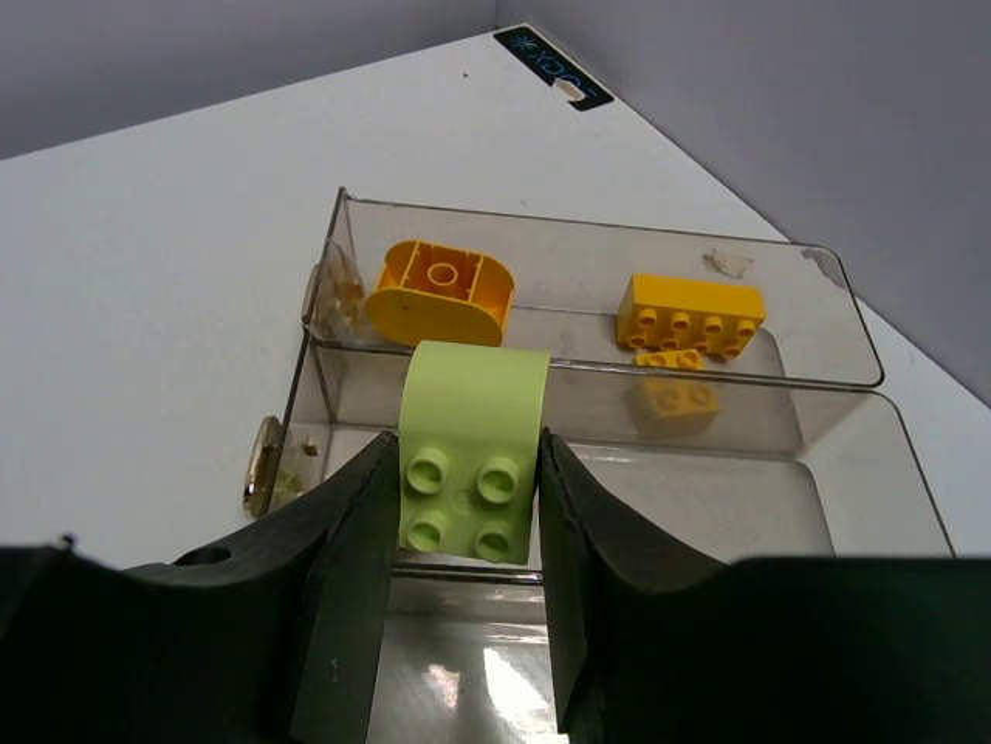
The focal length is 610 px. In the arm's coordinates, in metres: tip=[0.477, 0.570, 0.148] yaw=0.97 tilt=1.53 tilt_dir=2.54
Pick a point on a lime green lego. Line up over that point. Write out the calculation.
Lime green lego: pixel (473, 399)
Where the gripper would land: (470, 448)
Offset right in the picture ≈ -0.001 m
Offset up in the picture ≈ 0.000 m
Picture right, in the arm's axes = (cos(yaw), sin(yaw)) = (cos(0.97), sin(0.97)) = (0.565, 0.825)
Picture up, in the arm's axes = (-sin(yaw), cos(yaw)) = (-0.825, 0.565)
Move = offset right * picture right + offset up * picture up = -0.001 * (0.565, 0.825) + 0.000 * (-0.825, 0.565) = (-0.001, -0.001) m
Goal = tip + move = (0.477, 0.570) + (-0.001, -0.001) = (0.476, 0.569) m
Distance to move = sqrt((-0.001)^2 + (-0.001)^2) = 0.001 m
Lined up to begin with (within 0.02 m)? 0.001 < 0.02, so yes
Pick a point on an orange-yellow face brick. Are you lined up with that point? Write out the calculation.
Orange-yellow face brick: pixel (669, 313)
Where the gripper would land: (470, 448)
Offset right in the picture ≈ 0.096 m
Offset up in the picture ≈ 0.123 m
Picture right, in the arm's axes = (cos(yaw), sin(yaw)) = (cos(0.97), sin(0.97)) = (0.565, 0.825)
Picture up, in the arm's axes = (-sin(yaw), cos(yaw)) = (-0.825, 0.565)
Move = offset right * picture right + offset up * picture up = 0.096 * (0.565, 0.825) + 0.123 * (-0.825, 0.565) = (-0.047, 0.149) m
Goal = tip + move = (0.477, 0.570) + (-0.047, 0.149) = (0.430, 0.719) m
Distance to move = sqrt((-0.047)^2 + 0.149^2) = 0.156 m
Lined up (within 0.02 m)? 0.156 >= 0.02, so no
